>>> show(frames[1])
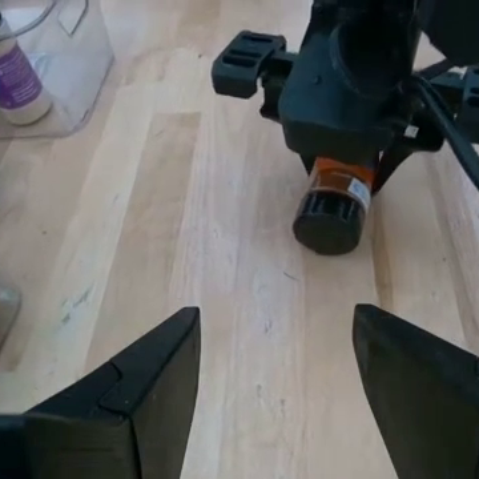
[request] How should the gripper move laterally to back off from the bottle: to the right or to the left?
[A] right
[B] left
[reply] B
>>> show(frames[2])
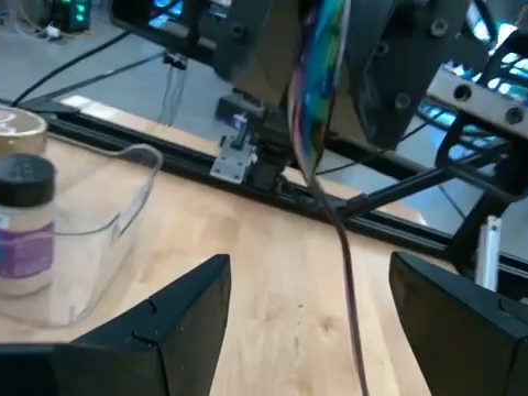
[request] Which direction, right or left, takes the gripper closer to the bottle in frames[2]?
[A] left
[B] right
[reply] A
